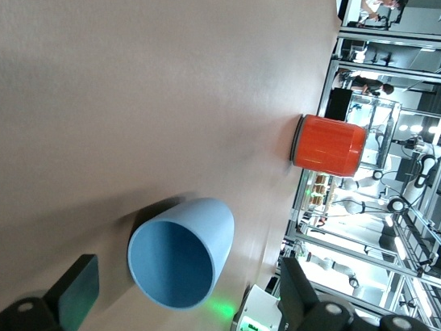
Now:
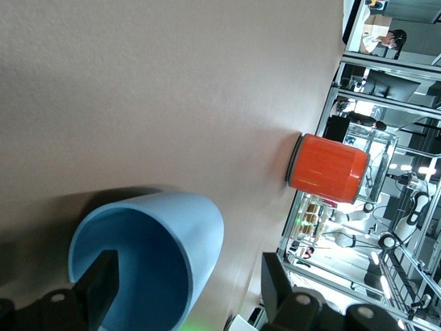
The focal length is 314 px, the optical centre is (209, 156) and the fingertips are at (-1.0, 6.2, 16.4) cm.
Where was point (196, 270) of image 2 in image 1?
[216, 258]
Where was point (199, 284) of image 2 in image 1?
[219, 266]
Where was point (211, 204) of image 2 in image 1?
[223, 205]
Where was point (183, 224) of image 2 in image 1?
[205, 228]
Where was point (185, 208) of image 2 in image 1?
[204, 213]
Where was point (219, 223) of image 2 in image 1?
[230, 219]
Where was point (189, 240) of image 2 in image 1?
[209, 238]
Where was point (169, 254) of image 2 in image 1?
[195, 246]
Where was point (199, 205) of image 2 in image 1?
[214, 208]
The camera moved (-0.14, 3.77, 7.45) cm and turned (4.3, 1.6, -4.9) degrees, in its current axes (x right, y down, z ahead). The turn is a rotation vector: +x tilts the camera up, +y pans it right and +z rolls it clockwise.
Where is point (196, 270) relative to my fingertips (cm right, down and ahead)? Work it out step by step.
Match in image 1: (216, 258)
Lens distortion: small, but the shift is too small to rely on once the turn is undone
Estimated depth ≈ 16.5 cm
Right of the camera = (x - centre x) · depth / focal length = (196 - 209) · 16.5 / 314 = -0.7 cm
Down from the camera = (y - centre y) · depth / focal length = (270 - 156) · 16.5 / 314 = 6.0 cm
From the fingertips = (right, down, depth) - fingertips = (-0.7, 6.0, 16.5) - (-1.0, 6.2, 16.4) = (0.3, -0.2, 0.1) cm
Between the fingers? yes
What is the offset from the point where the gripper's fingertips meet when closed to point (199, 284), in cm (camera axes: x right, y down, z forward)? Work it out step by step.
Match in image 1: (219, 266)
Lens distortion: small
With the camera's turn undone = (219, 266) rotated by (-4.3, -1.6, 4.9) degrees = (200, 293)
Parallax in y = 293 - 284 = 9 px, too small to triangulate
Estimated depth ≈ 17.2 cm
Right of the camera = (x - centre x) · depth / focal length = (199 - 209) · 17.2 / 314 = -0.5 cm
Down from the camera = (y - centre y) · depth / focal length = (284 - 156) · 17.2 / 314 = 7.0 cm
From the fingertips = (right, down, depth) - fingertips = (-0.5, 7.0, 17.2) - (-1.0, 6.2, 16.4) = (0.5, 0.8, 0.8) cm
Between the fingers? maybe
